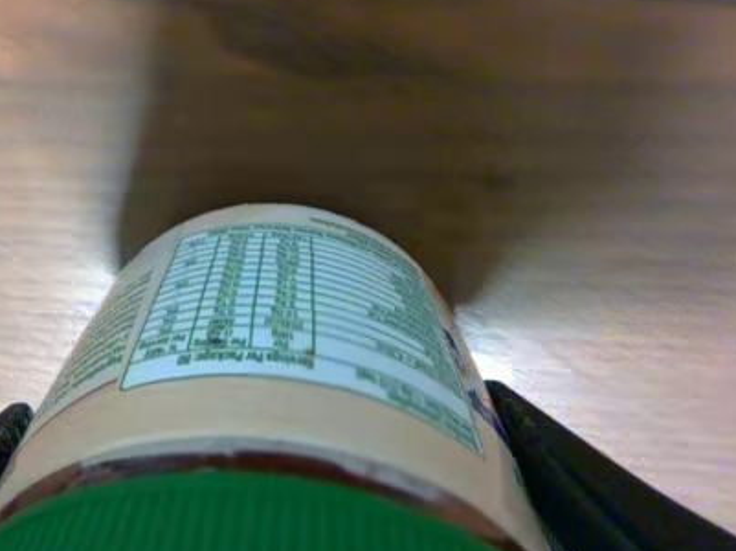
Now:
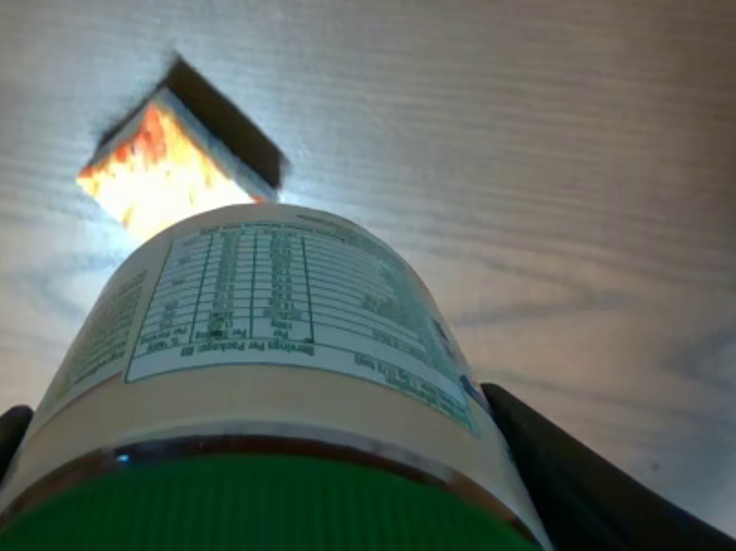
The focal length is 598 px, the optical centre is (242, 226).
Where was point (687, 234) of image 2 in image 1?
out of view
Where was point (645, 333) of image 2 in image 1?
out of view
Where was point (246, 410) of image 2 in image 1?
moved
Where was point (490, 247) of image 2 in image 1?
out of view
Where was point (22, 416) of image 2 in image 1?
on the gripper
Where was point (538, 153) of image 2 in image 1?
out of view
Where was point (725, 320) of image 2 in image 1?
out of view
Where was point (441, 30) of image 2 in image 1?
out of view
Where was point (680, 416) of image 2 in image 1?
out of view
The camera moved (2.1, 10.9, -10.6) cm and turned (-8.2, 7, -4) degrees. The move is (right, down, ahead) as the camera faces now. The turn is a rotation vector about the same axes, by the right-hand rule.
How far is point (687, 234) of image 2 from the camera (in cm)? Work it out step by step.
Same point in image 1: out of view, so can't triangulate
Depth ≈ 26.2 cm
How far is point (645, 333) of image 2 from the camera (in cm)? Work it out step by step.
Same point in image 1: out of view, so can't triangulate
Depth ≈ 29.0 cm
